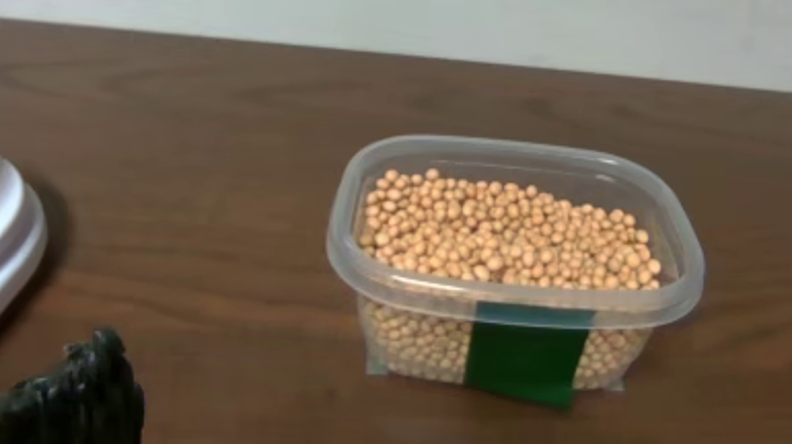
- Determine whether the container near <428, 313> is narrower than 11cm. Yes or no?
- no
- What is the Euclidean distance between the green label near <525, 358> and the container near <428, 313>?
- roughly 4.8cm
